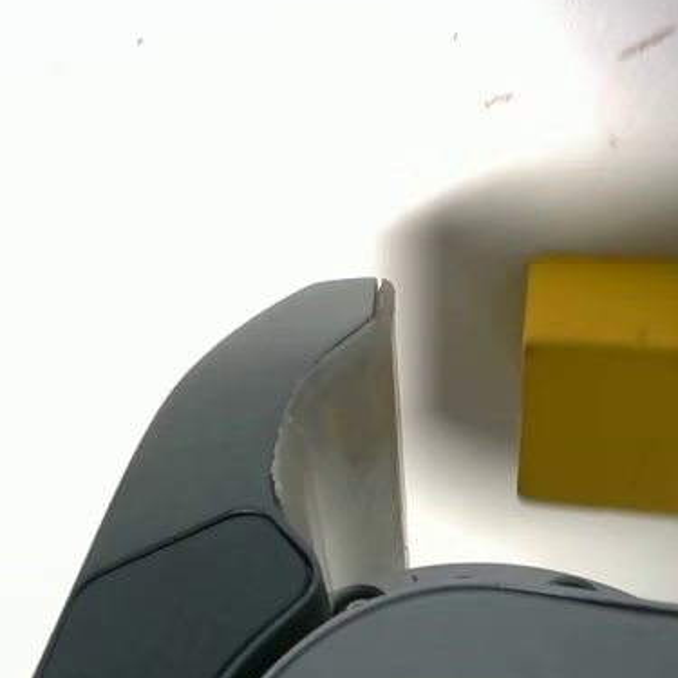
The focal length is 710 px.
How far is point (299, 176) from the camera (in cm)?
16.3
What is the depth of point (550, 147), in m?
0.148
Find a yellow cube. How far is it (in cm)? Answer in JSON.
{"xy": [637, 346], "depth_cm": 12.5}
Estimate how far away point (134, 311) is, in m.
0.194
